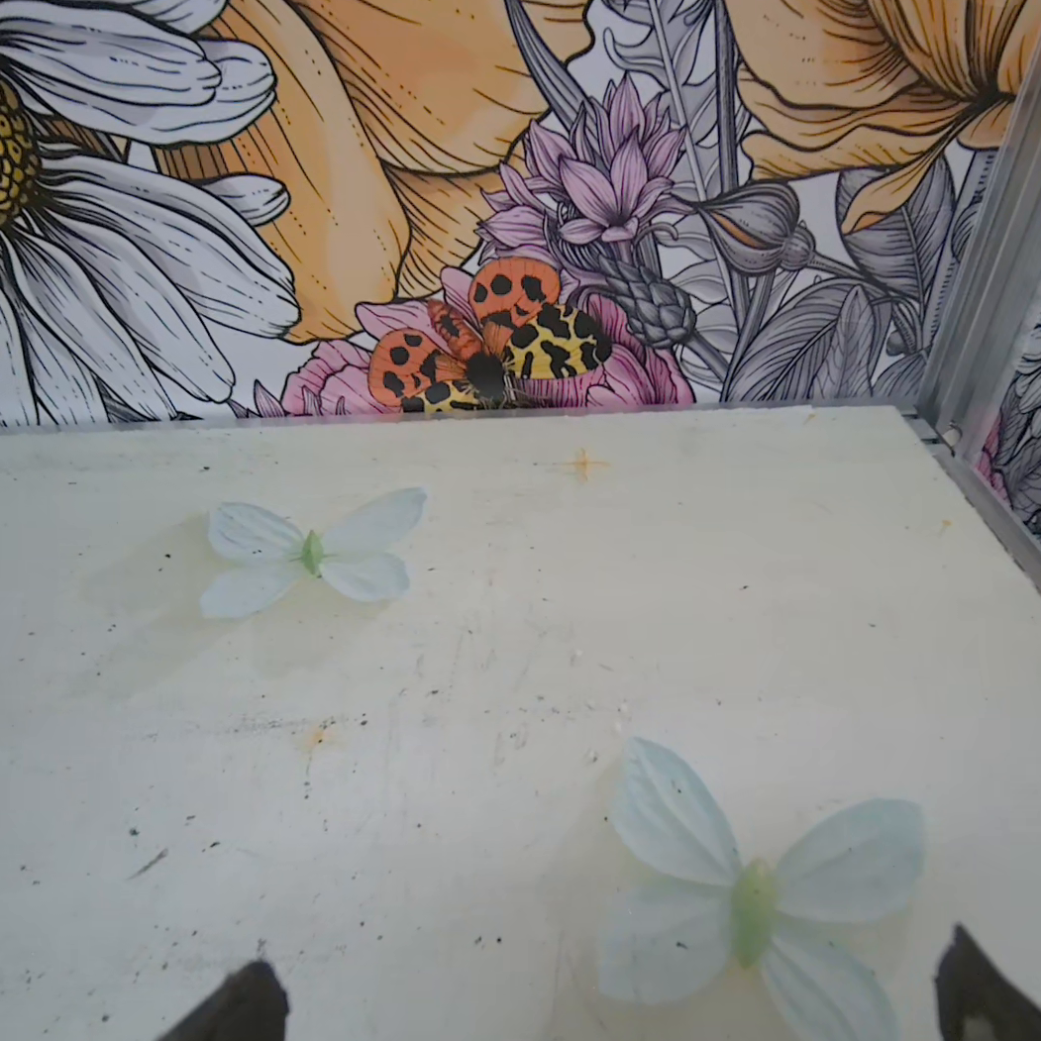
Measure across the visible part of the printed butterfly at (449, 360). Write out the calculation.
Physical size ~ 13.5 cm
Edge pixels: (373, 396), (566, 305)
Size in the image = sqrt((566 - 373)**2 + (396 - 305)**2) = 213 px
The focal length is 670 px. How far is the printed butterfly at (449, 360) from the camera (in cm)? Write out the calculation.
Distance from the camera = focal length * physical size / size in the image = 670 * 13.5 / 213 = 42.5 cm
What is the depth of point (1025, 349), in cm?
41.1
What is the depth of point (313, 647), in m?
0.27
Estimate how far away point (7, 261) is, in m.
0.36
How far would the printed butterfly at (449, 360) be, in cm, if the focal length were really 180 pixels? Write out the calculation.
Distance from the camera = focal length * physical size / size in the image = 180 * 13.5 / 213 = 11.4 cm
